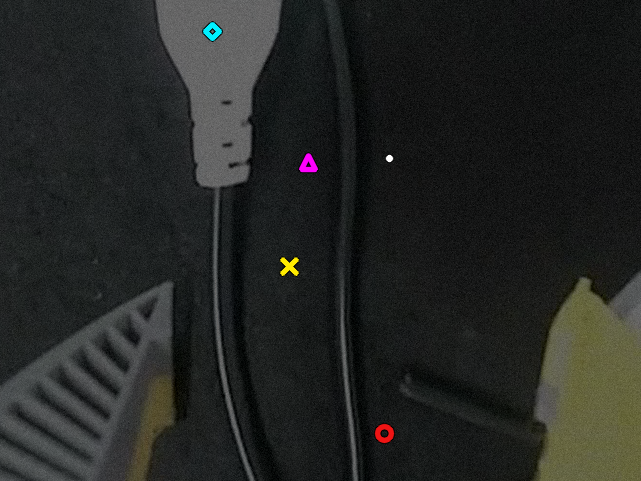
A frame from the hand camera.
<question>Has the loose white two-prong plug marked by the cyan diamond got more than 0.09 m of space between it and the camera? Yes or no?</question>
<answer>yes</answer>
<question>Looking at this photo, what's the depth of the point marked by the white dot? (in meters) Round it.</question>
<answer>0.15 m</answer>
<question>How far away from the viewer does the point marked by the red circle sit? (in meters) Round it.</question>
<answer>0.16 m</answer>
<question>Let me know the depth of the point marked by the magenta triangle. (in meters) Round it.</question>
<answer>0.15 m</answer>
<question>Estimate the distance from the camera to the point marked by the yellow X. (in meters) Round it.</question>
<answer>0.15 m</answer>
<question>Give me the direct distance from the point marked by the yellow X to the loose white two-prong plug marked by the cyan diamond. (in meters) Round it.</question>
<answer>0.04 m</answer>
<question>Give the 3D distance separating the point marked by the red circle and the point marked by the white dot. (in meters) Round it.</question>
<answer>0.05 m</answer>
